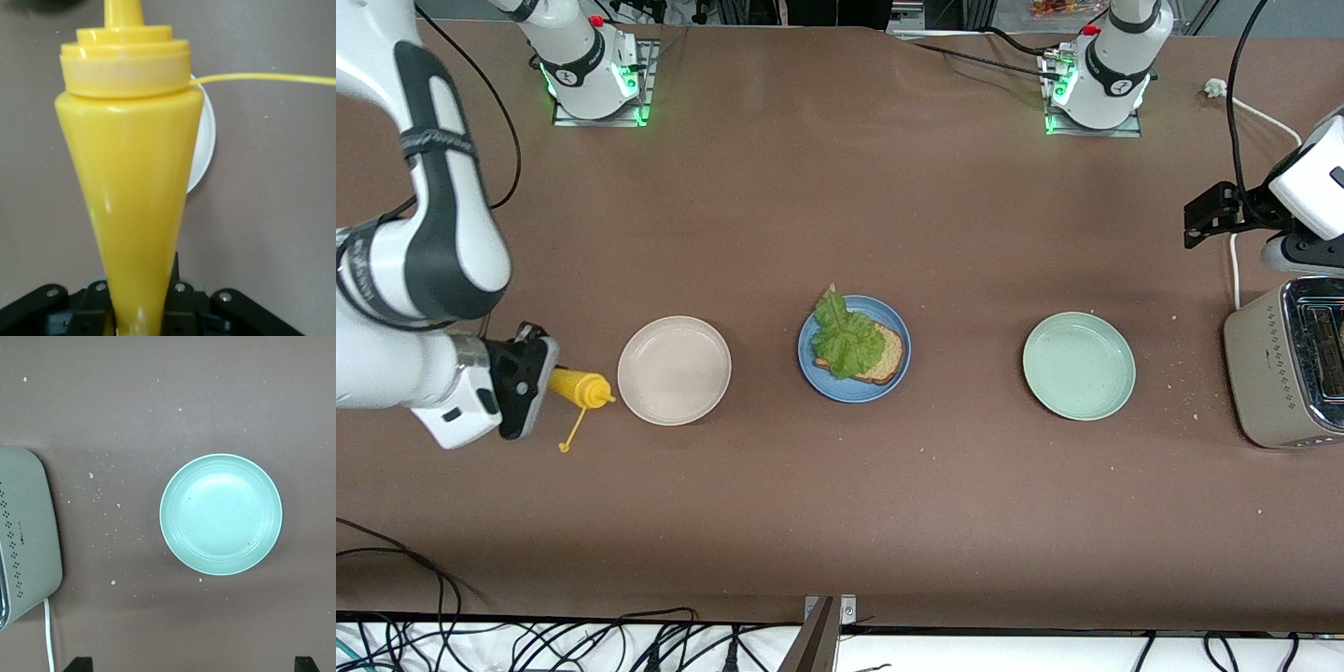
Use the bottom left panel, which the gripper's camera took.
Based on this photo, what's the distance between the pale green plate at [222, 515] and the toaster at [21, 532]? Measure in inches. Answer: Approximately 11.6 in
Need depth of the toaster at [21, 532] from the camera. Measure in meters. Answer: Approximately 0.450 m
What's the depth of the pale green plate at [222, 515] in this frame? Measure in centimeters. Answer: Approximately 56.9 cm
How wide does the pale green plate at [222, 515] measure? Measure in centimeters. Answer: Approximately 19.9 cm
